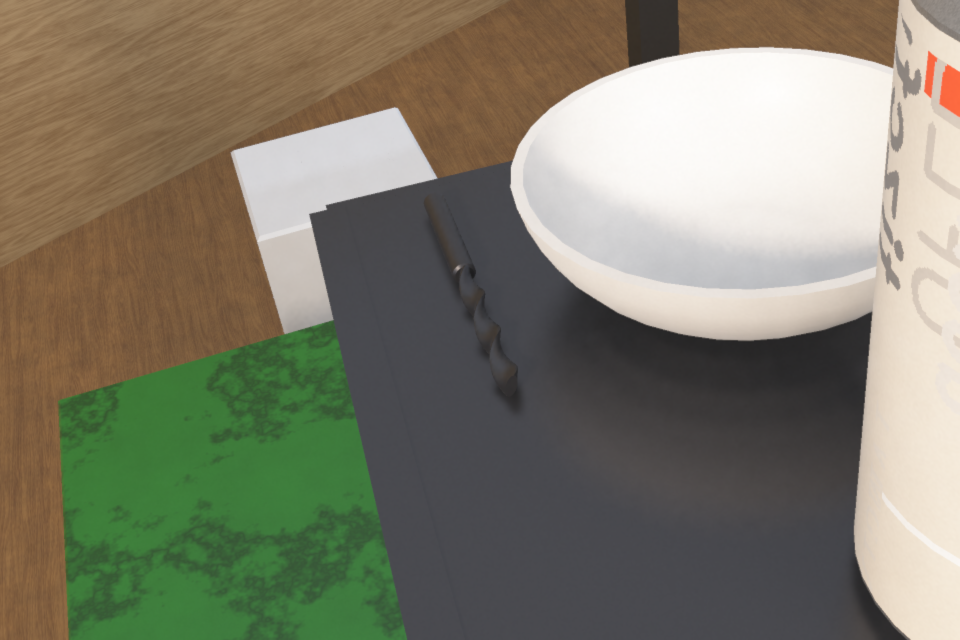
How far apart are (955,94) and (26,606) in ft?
6.105

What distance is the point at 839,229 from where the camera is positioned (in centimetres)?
31.2

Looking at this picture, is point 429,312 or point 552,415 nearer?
point 552,415

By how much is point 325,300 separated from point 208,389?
534 millimetres

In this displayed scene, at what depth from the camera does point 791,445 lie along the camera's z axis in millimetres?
261

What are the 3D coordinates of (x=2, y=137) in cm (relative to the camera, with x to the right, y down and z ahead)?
(-95.3, -36.4, 244.0)

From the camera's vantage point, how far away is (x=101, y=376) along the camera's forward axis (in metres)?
2.213

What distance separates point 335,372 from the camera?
791 mm

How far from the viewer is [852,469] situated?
0.253m

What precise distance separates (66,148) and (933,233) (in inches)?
101.29

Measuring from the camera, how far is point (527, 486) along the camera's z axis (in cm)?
26.2

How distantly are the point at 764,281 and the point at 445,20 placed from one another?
2.929 meters

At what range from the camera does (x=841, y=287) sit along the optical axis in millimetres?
249

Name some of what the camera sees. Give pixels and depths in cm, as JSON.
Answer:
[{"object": "bowl", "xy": [716, 190], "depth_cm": 33.3}]

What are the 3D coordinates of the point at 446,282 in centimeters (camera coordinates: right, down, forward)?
(-0.9, -1.0, 32.3)

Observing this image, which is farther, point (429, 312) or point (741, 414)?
point (429, 312)

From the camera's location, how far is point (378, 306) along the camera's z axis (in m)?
0.319

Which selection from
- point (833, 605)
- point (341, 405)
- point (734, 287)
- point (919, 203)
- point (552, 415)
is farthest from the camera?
point (341, 405)
